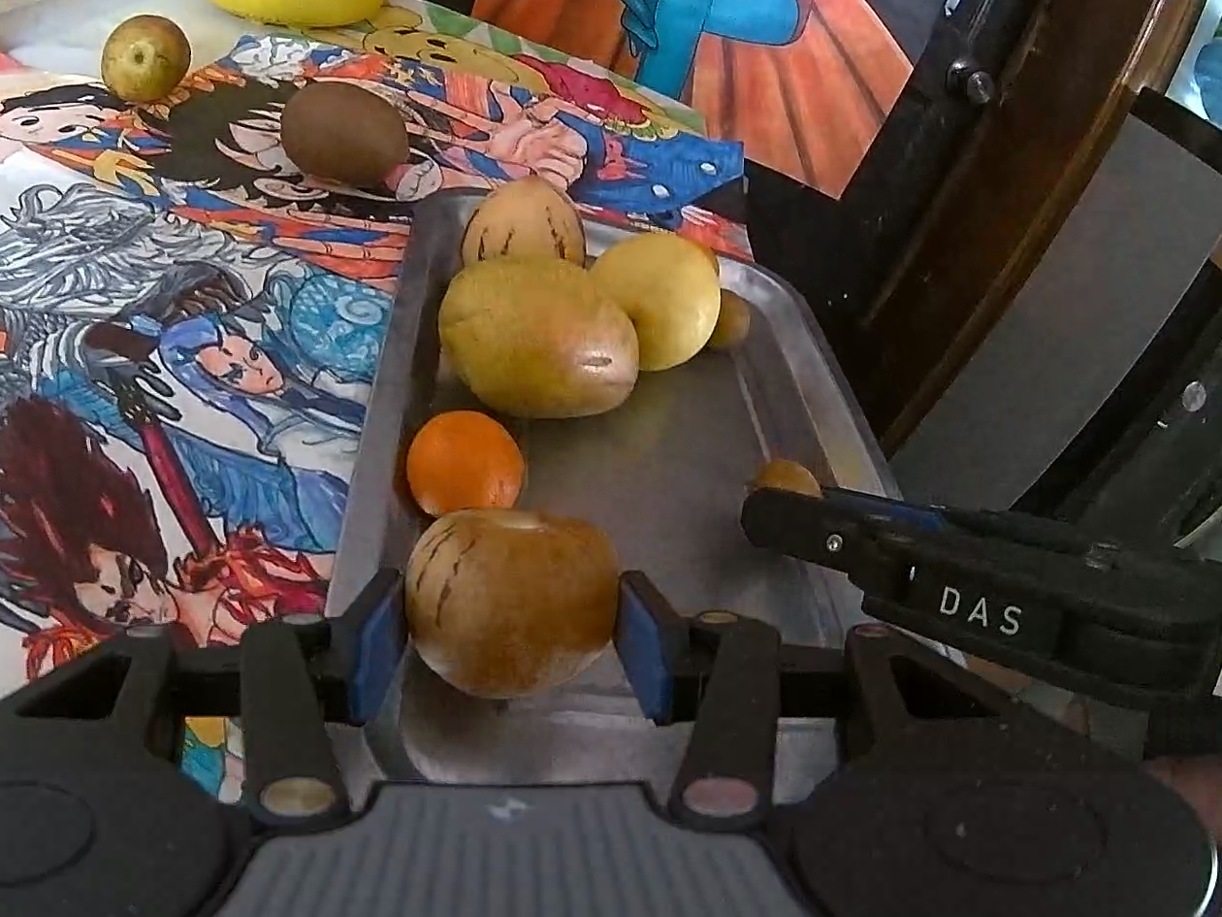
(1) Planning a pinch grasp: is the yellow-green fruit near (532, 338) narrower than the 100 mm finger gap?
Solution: yes
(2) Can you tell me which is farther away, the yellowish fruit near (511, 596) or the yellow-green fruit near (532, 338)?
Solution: yellow-green fruit
